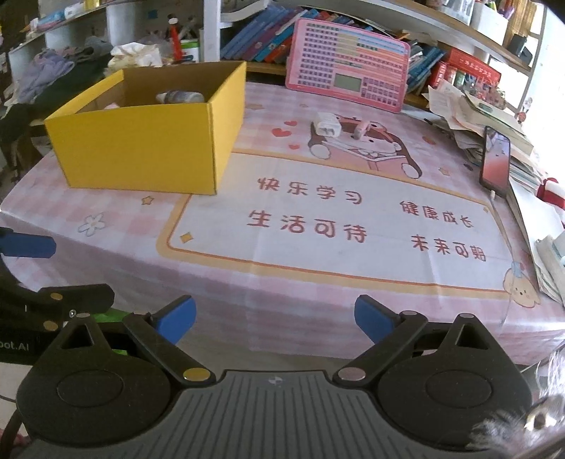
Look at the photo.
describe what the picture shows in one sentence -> A black gripper with blue-tipped fingers faces a table with a pink checked cover printed with Chinese text, holding an open yellow box, a phone and papers, with a pink chart board and a row of books at the back.
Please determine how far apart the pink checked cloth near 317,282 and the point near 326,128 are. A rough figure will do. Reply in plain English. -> In the real scene, the pink checked cloth near 317,282 and the point near 326,128 are separated by 301 millimeters, point to point.
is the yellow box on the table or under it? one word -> On
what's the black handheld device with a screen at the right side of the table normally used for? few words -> Calls, messages and apps
